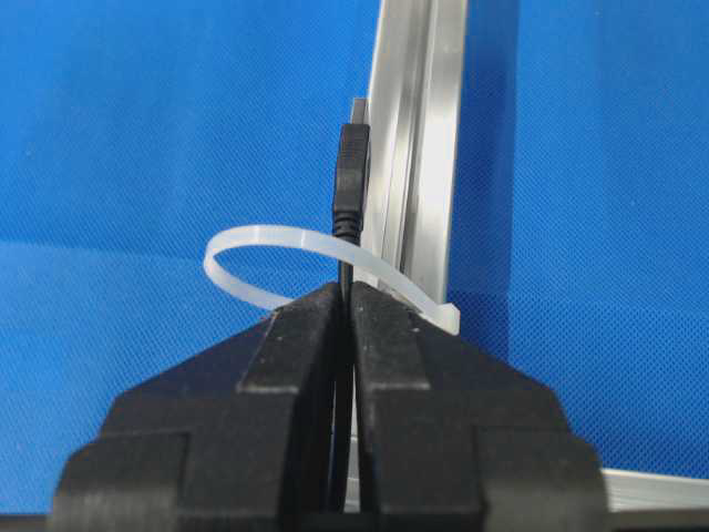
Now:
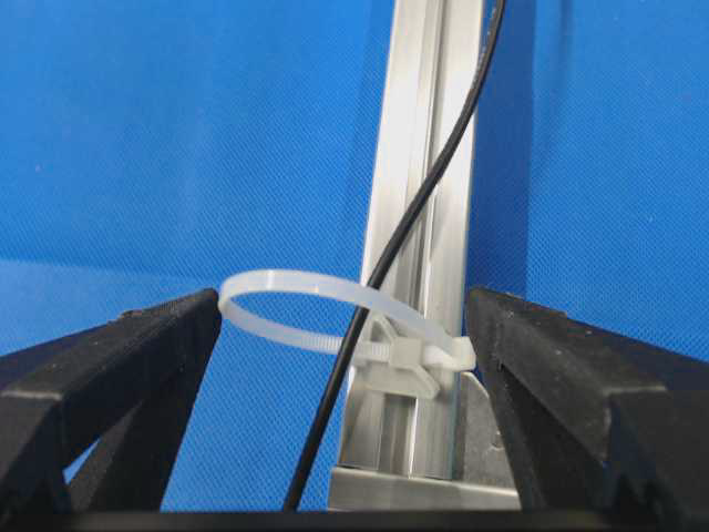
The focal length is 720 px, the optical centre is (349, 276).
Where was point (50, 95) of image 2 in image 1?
[42, 84]
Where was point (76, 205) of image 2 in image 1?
[66, 188]
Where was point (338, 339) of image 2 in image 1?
hidden
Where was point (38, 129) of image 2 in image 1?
[29, 115]
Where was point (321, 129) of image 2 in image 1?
[309, 116]
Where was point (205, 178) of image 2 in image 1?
[194, 163]
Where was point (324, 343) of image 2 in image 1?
hidden
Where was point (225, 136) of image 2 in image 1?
[214, 123]
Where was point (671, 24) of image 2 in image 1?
[651, 20]
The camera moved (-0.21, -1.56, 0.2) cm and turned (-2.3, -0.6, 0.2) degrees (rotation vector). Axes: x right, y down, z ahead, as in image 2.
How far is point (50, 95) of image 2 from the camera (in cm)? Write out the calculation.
In image 1: (42, 84)
Lens distortion: small
Without the rotation = (42, 84) rotated by (2.3, 0.6, -0.2) degrees = (47, 55)
Shift in y = 55 - 95 = -40 px
Pixels from centre = 55 - 276 = -221 px
Depth = (focal length * move down - pixels from centre * move ahead) / shift = (720 * (-1.56) - (-221) * 0.2) / (-40) = (-1123.2 - (-44.2)) / (-40) = -1079 / (-40) = 27.0 cm
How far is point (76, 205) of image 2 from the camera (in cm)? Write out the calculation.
In image 1: (66, 188)
Lens distortion: small
Without the rotation = (66, 188) rotated by (2.3, 0.6, -0.2) degrees = (73, 160)
Shift in y = 160 - 205 = -45 px
Pixels from centre = 160 - 276 = -116 px
Depth = (focal length * move down - pixels from centre * move ahead) / shift = (720 * (-1.56) - (-116) * 0.2) / (-45) = (-1123.2 - (-23.2)) / (-45) = -1100 / (-45) = 24.4 cm
